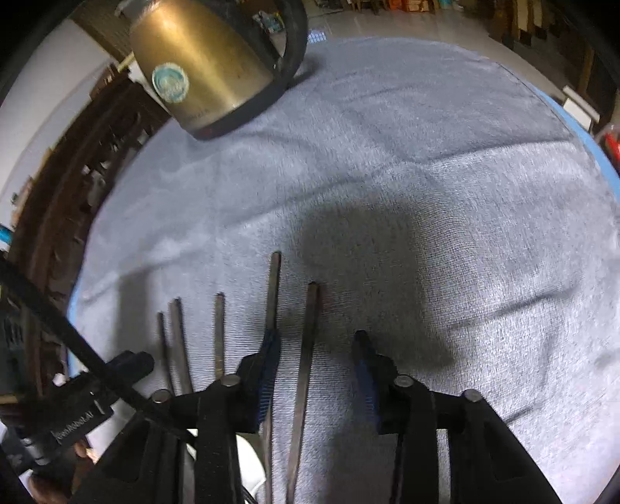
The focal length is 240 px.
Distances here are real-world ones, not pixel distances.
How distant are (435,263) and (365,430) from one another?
91 mm

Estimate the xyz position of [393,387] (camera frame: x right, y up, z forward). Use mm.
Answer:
(28, -39, 72)

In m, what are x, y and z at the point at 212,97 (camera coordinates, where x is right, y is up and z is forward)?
(-0.098, 0.172, 0.170)

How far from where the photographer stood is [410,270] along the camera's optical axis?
4.45 inches

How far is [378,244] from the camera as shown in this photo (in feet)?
0.401

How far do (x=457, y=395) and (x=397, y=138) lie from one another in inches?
6.28

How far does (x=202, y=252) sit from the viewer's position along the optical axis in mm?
165

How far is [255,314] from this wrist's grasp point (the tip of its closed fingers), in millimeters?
38

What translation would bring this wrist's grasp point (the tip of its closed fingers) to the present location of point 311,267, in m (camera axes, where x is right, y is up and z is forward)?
(-0.002, 0.040, 0.002)

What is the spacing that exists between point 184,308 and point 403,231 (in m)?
0.155

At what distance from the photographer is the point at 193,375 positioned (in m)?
0.138

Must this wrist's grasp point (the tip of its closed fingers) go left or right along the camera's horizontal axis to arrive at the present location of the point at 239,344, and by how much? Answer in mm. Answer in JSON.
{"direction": "left", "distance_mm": 45}

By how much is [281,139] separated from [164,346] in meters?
0.192

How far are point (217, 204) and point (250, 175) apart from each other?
0.114ft

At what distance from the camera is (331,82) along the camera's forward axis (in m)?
0.184

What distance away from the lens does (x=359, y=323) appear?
0.114 m

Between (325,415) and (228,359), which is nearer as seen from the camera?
(325,415)

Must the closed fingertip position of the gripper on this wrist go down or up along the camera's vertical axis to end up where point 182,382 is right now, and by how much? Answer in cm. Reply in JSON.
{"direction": "down", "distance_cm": 4.1}

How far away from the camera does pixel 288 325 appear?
0.127 m

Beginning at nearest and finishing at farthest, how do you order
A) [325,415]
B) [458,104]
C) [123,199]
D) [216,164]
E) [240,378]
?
1. [240,378]
2. [325,415]
3. [458,104]
4. [216,164]
5. [123,199]

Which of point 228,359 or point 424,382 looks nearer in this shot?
point 424,382

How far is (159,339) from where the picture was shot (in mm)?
159

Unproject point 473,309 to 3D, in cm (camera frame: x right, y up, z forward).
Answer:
(7.8, -1.8, 9.6)

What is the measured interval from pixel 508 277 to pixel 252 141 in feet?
0.722

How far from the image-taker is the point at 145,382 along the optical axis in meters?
0.154

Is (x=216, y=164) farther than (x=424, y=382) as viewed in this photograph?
Yes

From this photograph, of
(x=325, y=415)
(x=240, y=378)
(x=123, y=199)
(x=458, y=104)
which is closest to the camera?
(x=240, y=378)
